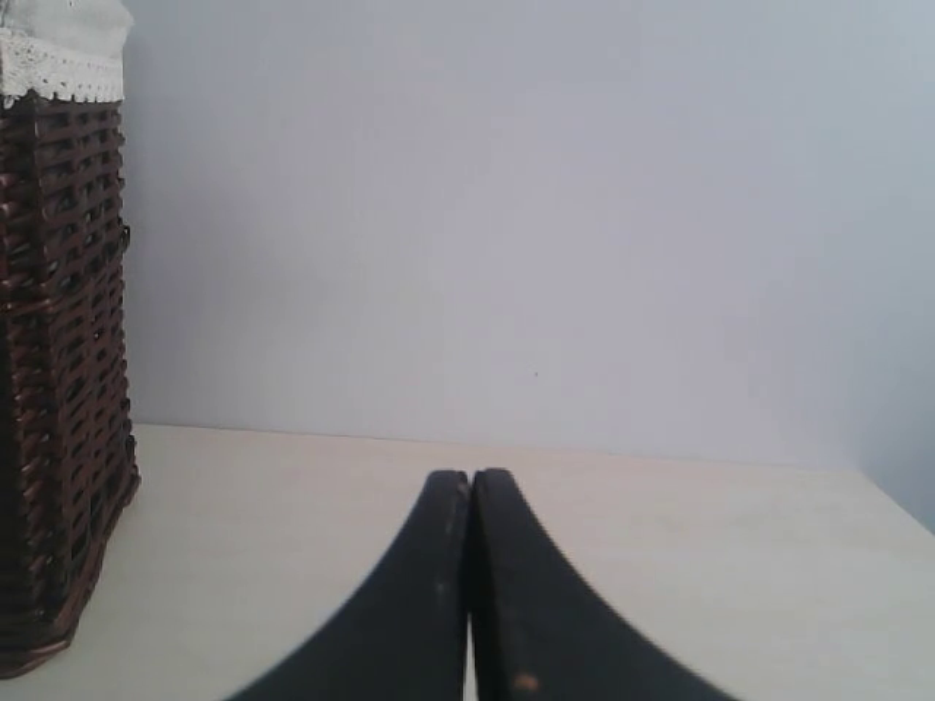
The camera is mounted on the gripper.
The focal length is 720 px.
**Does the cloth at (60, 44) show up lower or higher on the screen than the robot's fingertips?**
In the picture, the cloth at (60, 44) appears higher than the robot's fingertips.

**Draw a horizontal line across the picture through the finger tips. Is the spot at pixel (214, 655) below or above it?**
The spot at pixel (214, 655) appears below the finger tips in the picture.

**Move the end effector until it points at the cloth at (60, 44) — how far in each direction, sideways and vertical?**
About 8.0 in to the left and 3.0 in up.

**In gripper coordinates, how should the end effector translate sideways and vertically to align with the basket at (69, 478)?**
To center the basket at (69, 478) on the tool axis, the gripper moves 8.9 in to the left and 6.2 in down.

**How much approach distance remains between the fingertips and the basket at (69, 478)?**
10.4 in in the pointing direction.

